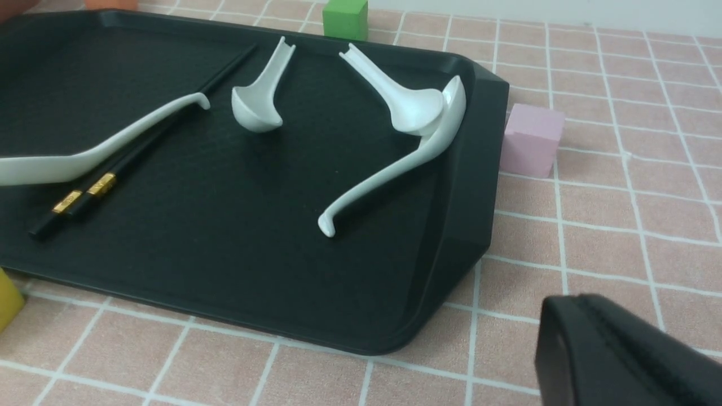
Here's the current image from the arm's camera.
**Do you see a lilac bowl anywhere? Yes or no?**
No.

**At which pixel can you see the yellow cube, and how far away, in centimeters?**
(8,304), 27.0 cm

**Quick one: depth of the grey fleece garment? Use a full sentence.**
I don't see any grey fleece garment in this image.

